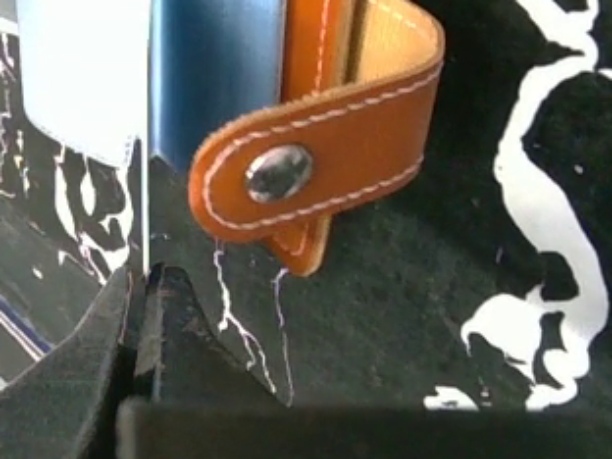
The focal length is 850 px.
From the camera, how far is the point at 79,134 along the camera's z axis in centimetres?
18.4

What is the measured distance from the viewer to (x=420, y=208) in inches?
6.45

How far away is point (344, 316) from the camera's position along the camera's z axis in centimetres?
19.5

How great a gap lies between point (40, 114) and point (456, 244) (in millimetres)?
98

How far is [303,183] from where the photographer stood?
0.390ft

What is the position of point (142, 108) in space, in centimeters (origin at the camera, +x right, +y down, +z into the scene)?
(-3.2, -2.4, 16.3)

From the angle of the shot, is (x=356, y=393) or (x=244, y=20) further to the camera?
(x=356, y=393)

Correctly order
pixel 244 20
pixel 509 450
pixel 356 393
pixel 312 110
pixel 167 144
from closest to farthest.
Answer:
1. pixel 509 450
2. pixel 312 110
3. pixel 244 20
4. pixel 167 144
5. pixel 356 393

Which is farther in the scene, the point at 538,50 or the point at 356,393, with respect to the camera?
the point at 356,393

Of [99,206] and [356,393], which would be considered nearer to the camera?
[356,393]

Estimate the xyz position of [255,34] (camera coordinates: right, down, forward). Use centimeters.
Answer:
(-0.8, -3.1, 13.5)

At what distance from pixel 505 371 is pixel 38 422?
0.366ft

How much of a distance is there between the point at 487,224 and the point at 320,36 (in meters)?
0.048

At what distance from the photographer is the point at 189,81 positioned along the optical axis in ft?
0.497

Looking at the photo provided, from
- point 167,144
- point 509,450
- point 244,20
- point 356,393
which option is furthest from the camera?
point 356,393

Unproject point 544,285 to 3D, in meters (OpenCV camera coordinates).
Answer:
(0.040, 0.009, 0.153)

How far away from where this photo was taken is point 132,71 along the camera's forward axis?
16.1cm

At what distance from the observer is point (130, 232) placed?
248 millimetres

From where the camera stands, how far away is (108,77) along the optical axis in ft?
0.549

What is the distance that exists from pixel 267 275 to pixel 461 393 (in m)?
0.054

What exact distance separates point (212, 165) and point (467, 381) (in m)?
0.088

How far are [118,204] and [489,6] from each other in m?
0.139

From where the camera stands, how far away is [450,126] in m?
0.151
